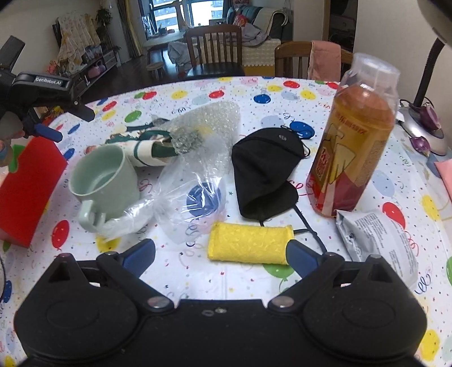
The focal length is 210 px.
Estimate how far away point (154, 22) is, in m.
3.389
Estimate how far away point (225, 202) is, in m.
0.261
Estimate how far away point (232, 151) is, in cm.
27.3
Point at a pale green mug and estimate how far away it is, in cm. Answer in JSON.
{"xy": [115, 180], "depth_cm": 20.8}
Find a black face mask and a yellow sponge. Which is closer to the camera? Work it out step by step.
Black face mask: at (265, 157), depth ~ 26.0 cm
Yellow sponge: at (231, 242), depth ~ 20.6 cm
Depths: 20.6 < 26.0
Closer to the camera: yellow sponge
